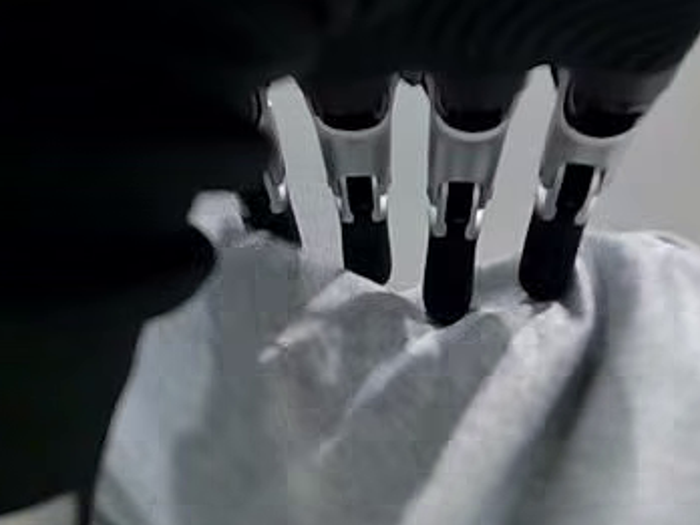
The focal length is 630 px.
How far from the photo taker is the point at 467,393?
137 mm

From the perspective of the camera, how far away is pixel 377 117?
0.13 metres

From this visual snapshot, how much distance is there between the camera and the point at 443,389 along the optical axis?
0.14 metres

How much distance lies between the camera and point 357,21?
0.237ft

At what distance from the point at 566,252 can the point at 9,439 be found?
120 mm

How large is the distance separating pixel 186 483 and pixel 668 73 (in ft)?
0.40

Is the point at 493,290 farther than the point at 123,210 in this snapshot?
Yes

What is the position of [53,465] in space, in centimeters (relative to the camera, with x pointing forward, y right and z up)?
(6.5, -3.1, -2.1)

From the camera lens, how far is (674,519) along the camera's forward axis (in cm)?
13.6

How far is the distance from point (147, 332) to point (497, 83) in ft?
0.29

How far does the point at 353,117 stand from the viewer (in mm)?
127

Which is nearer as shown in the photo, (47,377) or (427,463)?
(47,377)

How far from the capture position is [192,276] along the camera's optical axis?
0.07 metres

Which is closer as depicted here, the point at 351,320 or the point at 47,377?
the point at 47,377

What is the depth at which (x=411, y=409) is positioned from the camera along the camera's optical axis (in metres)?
0.14

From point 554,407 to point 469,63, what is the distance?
0.08 m

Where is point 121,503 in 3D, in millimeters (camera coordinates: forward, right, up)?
(138, -51, -54)

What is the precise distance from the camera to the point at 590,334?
0.488 ft

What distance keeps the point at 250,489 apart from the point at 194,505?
0.01 meters

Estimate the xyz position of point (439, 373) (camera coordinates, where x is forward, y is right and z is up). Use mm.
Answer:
(139, 20, -25)

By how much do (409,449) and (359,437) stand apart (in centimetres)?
1.1
